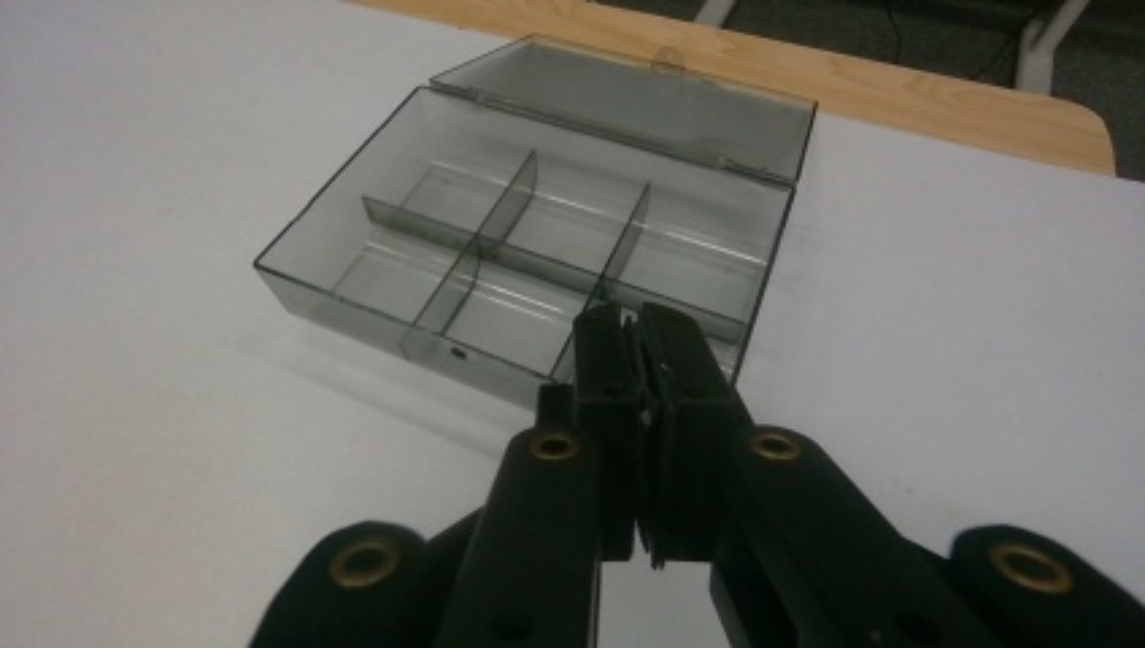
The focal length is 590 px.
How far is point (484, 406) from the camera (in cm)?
23.8
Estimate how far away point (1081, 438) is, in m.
0.226
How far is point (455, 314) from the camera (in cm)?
25.9
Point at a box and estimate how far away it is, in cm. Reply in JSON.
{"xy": [571, 182], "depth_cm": 29.0}
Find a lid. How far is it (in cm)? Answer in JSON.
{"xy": [706, 120], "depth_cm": 32.2}
